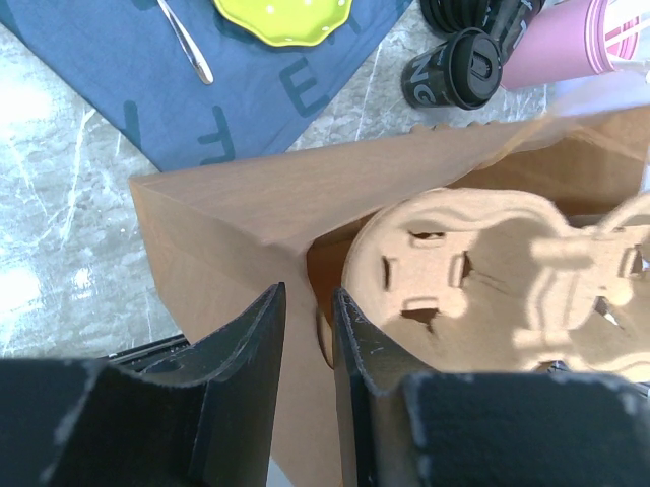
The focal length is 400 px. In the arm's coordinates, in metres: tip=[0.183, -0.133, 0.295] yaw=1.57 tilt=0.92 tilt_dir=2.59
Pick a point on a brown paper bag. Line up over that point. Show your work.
Brown paper bag: at (231, 228)
Going straight down, the gripper lands at: (151, 228)
Error right in the image ≈ -0.010 m, after correcting for the viewing angle (in raw pixels, the point is right of the landing spot)
Error up in the image ≈ 0.020 m
Image right, in the arm's axes = (cos(yaw), sin(yaw)) = (cos(1.57), sin(1.57)) = (0.001, 1.000)
Image up, in the arm's axes = (-sin(yaw), cos(yaw)) = (-1.000, 0.001)
Move = error right × image right + error up × image up = -0.010 × (0.001, 1.000) + 0.020 × (-1.000, 0.001) = (-0.020, -0.010) m
Goal = tip + move = (0.183, -0.133) + (-0.020, -0.010) = (0.163, -0.143) m
Distance to move = √((-0.020)² + (-0.010)²) = 0.022 m
Lined up before moving (within 0.02 m)? 0.022 ≥ 0.02, so no
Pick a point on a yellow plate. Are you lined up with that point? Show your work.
Yellow plate: at (282, 22)
Going straight down, the gripper lands at: (151, 228)
Error right in the image ≈ 0.133 m
Error up in the image ≈ 0.211 m
Image right, in the arm's axes = (cos(yaw), sin(yaw)) = (cos(1.57), sin(1.57)) = (0.001, 1.000)
Image up, in the arm's axes = (-sin(yaw), cos(yaw)) = (-1.000, 0.001)
Move = error right × image right + error up × image up = 0.133 × (0.001, 1.000) + 0.211 × (-1.000, 0.001) = (-0.211, 0.133) m
Goal = tip + move = (0.183, -0.133) + (-0.211, 0.133) = (-0.028, 0.000) m
Distance to move = √((-0.211)² + 0.133²) = 0.249 m
Lined up (within 0.02 m)? 0.249 ≥ 0.02, so no
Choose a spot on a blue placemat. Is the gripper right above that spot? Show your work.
Blue placemat: at (114, 50)
Going straight down, the gripper lands at: (151, 228)
Error right in the image ≈ -0.027 m
Error up in the image ≈ 0.155 m
Image right, in the arm's axes = (cos(yaw), sin(yaw)) = (cos(1.57), sin(1.57)) = (0.001, 1.000)
Image up, in the arm's axes = (-sin(yaw), cos(yaw)) = (-1.000, 0.001)
Move = error right × image right + error up × image up = -0.027 × (0.001, 1.000) + 0.155 × (-1.000, 0.001) = (-0.155, -0.027) m
Goal = tip + move = (0.183, -0.133) + (-0.155, -0.027) = (0.028, -0.160) m
Distance to move = √((-0.155)² + (-0.027)²) = 0.157 m
Lined up (within 0.02 m)? 0.157 ≥ 0.02, so no
